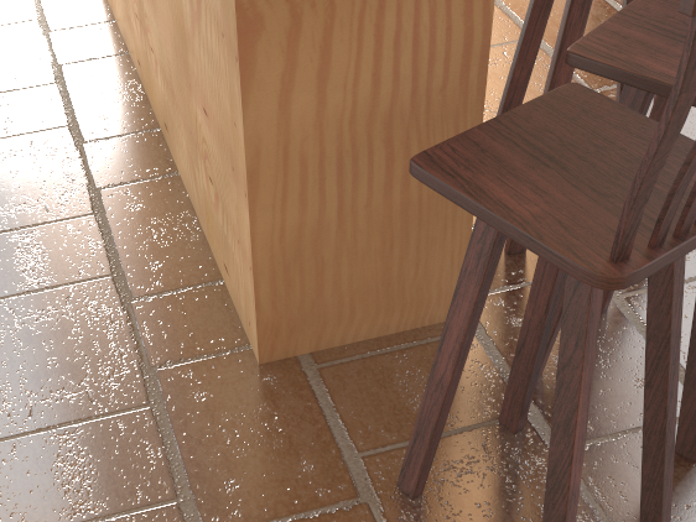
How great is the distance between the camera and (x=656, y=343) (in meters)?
1.97

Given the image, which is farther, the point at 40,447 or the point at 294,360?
the point at 294,360

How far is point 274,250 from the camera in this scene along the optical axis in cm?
247

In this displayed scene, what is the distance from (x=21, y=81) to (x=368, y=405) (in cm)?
195

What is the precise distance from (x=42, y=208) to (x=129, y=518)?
1.22 metres

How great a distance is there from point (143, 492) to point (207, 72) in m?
0.96

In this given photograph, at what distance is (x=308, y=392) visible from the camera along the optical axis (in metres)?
2.59

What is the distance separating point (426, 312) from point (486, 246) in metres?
0.88

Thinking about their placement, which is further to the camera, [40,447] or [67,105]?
[67,105]

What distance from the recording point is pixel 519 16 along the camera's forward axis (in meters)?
4.11

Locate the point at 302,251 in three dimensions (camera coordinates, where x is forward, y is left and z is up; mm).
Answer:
(2502, 103, 21)

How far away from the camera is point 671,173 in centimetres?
178

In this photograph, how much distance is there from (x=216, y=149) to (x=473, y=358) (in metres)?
0.80

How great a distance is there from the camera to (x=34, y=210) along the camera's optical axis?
3.17m

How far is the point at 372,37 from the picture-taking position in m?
2.23

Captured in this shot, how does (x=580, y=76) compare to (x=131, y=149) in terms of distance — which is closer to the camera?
(x=131, y=149)

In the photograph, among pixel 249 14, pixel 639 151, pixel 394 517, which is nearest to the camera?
pixel 639 151

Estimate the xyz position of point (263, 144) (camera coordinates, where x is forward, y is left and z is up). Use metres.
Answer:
(2.29, 0.18, 0.24)

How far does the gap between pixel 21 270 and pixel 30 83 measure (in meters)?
1.06

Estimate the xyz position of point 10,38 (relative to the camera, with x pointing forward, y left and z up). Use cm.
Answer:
(402, 125, 83)

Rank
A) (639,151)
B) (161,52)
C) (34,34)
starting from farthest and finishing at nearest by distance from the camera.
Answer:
(34,34), (161,52), (639,151)

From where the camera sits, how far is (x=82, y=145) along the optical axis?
3448mm

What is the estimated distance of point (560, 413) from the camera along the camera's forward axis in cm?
188
